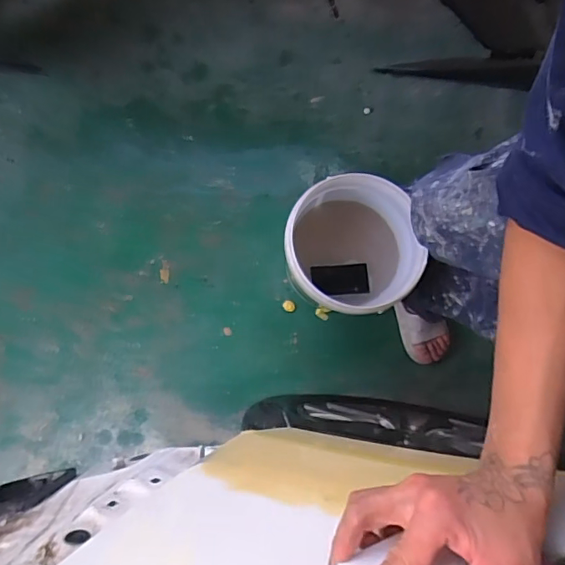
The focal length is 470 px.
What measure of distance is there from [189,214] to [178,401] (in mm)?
496

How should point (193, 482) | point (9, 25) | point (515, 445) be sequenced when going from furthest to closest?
point (9, 25), point (193, 482), point (515, 445)

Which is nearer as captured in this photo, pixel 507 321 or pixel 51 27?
pixel 507 321

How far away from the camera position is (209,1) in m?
1.260

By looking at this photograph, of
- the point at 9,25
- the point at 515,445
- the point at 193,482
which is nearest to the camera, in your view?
the point at 515,445

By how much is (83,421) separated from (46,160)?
2.302 ft

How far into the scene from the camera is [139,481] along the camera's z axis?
0.537 meters

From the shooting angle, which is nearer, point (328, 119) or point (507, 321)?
point (507, 321)

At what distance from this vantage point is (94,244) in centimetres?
125.1

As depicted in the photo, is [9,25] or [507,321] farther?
[9,25]

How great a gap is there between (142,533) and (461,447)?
1.991ft

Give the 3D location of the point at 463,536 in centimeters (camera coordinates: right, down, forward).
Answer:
(11.8, 16.4, 34.7)

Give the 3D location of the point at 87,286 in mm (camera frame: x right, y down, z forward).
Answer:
(-528, 5, 1243)

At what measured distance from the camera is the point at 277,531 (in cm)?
43.3

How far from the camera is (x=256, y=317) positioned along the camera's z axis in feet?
4.237

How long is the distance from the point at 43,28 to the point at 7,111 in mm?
259

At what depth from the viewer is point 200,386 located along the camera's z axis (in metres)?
1.263

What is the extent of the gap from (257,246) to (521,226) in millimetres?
965

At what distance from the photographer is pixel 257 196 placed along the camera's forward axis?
1.300m

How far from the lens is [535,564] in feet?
1.125

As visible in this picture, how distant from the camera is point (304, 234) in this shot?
3.712 ft

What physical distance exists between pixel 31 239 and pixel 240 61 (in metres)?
0.779

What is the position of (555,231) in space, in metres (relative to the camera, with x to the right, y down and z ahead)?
(0.195, -0.040, 0.352)
